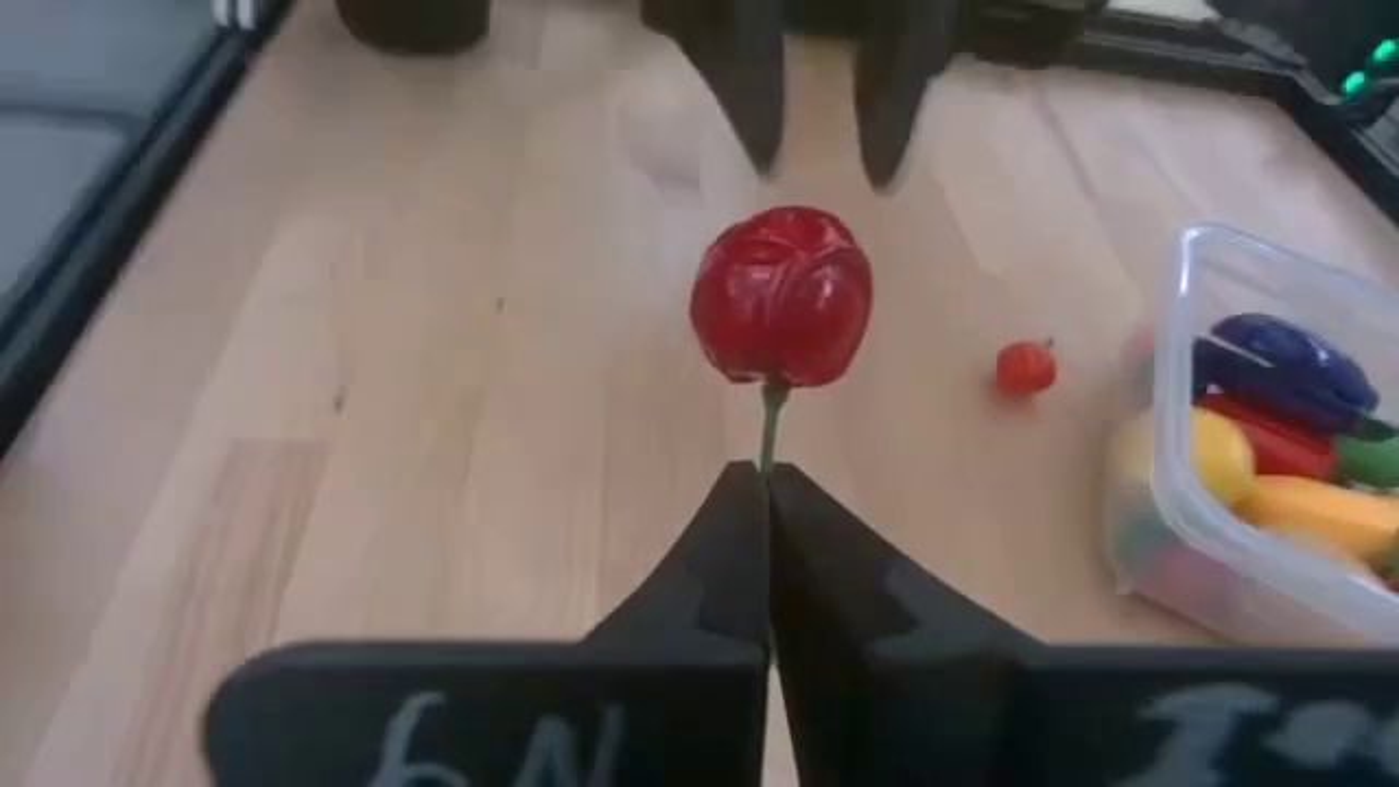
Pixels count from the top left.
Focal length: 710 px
The range from the camera to the red cherry-like fruit near (781, 294) is 10 centimeters.
